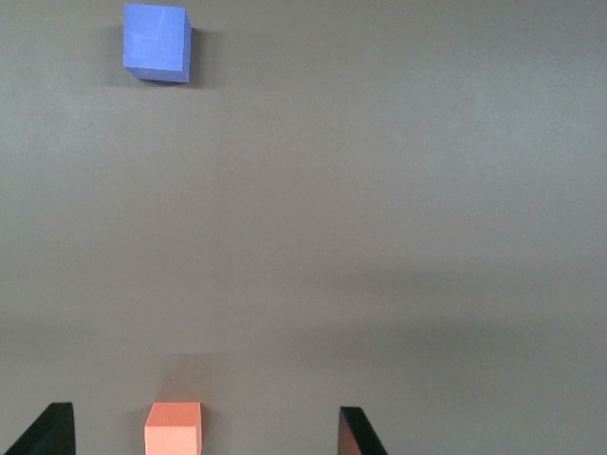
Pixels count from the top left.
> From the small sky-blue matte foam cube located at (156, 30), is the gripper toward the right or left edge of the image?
right
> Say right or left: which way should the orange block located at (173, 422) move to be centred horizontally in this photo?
right
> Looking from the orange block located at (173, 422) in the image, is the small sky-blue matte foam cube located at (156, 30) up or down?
up
